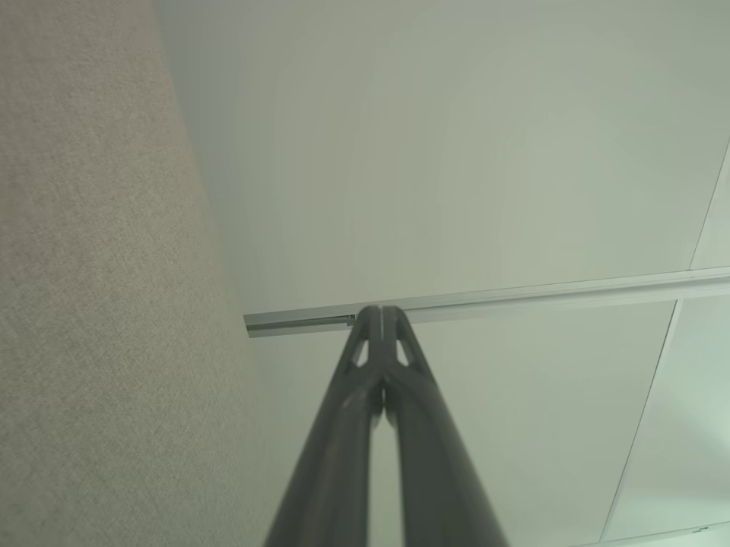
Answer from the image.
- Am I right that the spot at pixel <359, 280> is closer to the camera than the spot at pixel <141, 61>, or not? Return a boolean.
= False
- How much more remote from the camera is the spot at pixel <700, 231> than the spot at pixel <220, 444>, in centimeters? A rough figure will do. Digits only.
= 44
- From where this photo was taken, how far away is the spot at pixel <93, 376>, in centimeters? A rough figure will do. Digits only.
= 20
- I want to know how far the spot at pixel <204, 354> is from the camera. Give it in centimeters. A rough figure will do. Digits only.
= 34
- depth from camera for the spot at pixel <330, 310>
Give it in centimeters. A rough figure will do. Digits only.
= 82
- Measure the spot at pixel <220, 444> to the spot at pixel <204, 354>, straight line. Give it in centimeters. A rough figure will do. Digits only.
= 9
